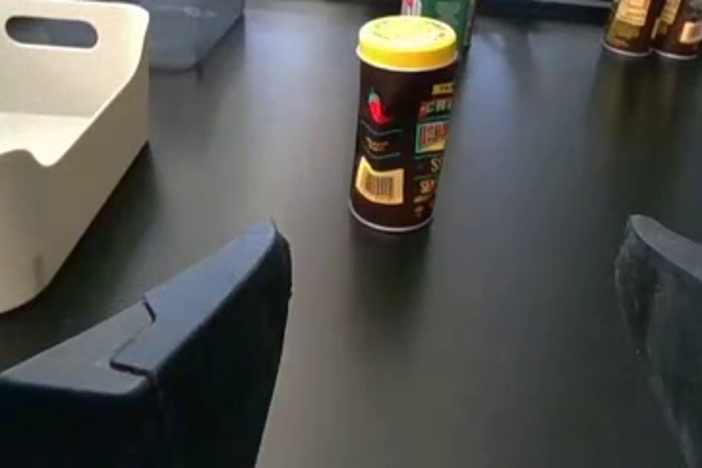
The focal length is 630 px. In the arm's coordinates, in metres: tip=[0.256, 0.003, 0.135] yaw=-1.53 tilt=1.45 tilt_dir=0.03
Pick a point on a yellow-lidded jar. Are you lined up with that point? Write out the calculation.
Yellow-lidded jar: pixel (401, 122)
Spot straight below the gripper: below the image
Error right in the image ≈ -0.003 m
Error up in the image ≈ 0.207 m
Image right, in the arm's axes = (cos(yaw), sin(yaw)) = (cos(-1.53), sin(-1.53)) = (0.041, -0.999)
Image up, in the arm's axes = (-sin(yaw), cos(yaw)) = (0.999, 0.041)
Move = error right × image right + error up × image up = -0.003 × (0.041, -0.999) + 0.207 × (0.999, 0.041) = (0.207, 0.011) m
Target = tip + move = (0.256, 0.003) + (0.207, 0.011) = (0.463, 0.014) m
Length of the move = √(0.207² + 0.011²) = 0.207 m
Lined up (within 0.02 m)? 0.207 ≥ 0.02, so no
